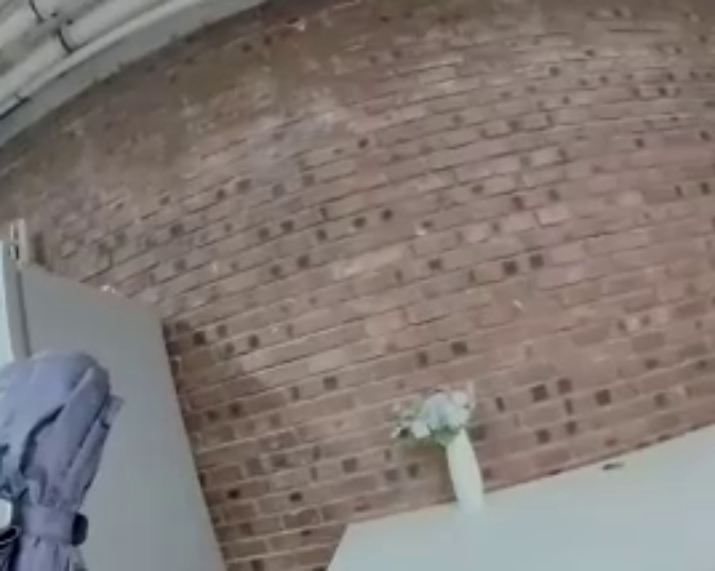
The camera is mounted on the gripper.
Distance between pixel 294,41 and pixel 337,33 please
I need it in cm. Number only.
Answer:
14.6
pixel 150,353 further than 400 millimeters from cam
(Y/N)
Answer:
Y
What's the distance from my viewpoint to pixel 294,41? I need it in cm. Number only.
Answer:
137.8
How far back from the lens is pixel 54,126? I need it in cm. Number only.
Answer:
147.1
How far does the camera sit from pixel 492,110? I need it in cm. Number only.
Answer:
123.2
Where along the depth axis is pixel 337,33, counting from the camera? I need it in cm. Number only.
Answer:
136.6
